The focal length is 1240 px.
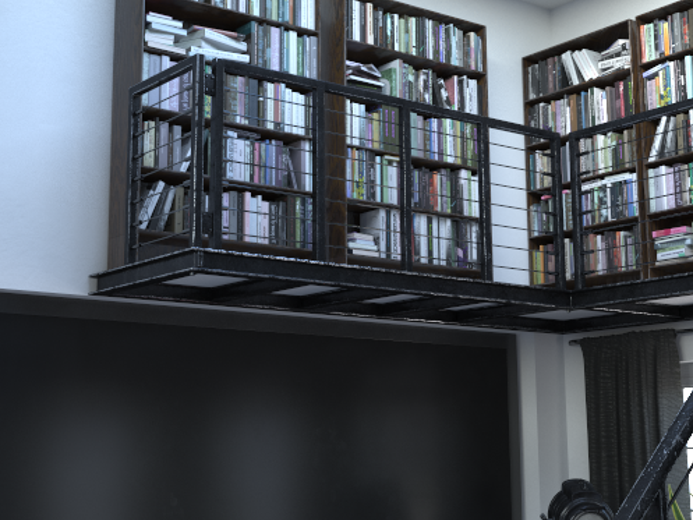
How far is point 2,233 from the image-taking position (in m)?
5.50

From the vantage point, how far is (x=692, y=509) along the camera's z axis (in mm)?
6913

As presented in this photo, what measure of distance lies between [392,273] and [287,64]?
4.35 ft

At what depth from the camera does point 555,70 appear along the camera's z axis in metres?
7.50

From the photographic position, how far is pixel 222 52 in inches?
236

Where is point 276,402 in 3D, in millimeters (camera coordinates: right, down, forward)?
(-361, 735, 6421)

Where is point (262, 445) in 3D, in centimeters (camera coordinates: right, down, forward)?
(-43, 94, 633)

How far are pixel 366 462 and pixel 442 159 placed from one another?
170cm

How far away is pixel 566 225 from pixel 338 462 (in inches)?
78.1

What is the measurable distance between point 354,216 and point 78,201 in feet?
5.31

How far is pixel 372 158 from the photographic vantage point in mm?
6519

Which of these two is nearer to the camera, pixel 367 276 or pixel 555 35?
pixel 367 276

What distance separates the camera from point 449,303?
629 cm

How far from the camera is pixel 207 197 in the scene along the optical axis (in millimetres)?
5881

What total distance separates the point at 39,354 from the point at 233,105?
1.51 metres

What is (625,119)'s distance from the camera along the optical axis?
243 inches

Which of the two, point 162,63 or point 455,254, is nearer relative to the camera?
point 162,63

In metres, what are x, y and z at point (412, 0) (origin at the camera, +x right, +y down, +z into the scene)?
(0.39, -1.52, 7.22)

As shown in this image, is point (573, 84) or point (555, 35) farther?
point (555, 35)

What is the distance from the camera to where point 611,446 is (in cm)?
713

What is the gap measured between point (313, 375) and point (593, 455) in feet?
5.84

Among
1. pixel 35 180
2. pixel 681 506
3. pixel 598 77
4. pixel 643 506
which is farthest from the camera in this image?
pixel 598 77

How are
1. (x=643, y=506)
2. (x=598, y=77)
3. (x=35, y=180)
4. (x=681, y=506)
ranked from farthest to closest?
(x=598, y=77) > (x=681, y=506) > (x=35, y=180) > (x=643, y=506)
